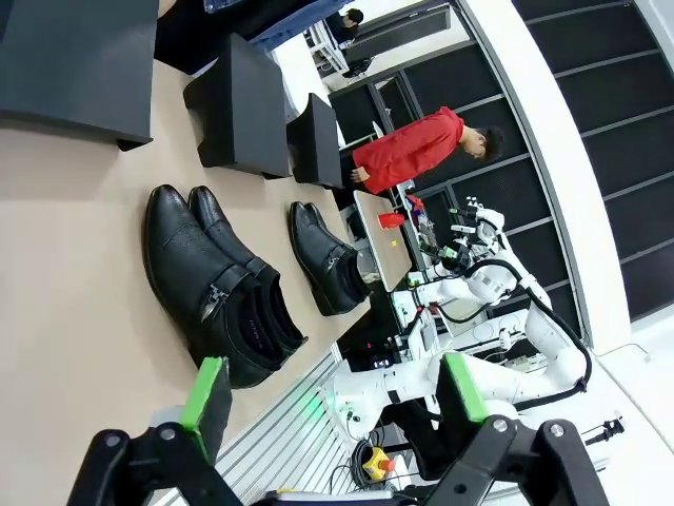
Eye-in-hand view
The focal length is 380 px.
[request] Please tell me whether the spot at column 464, row 79 or the bench at column 74, row 337 is farther from the camera.
[reply] spot at column 464, row 79
[request] What depth does the camera see the spot at column 126, row 156 at? Give it in meters. Number only.
[reply] 0.44
[request] What's the range from the camera to the spot at column 655, row 357? Give it in meters. Number only.
[reply] 2.93
[request] How far is the spot at column 476, row 111 from where the picture was taken? Give it in meters. Number only.
[reply] 4.27
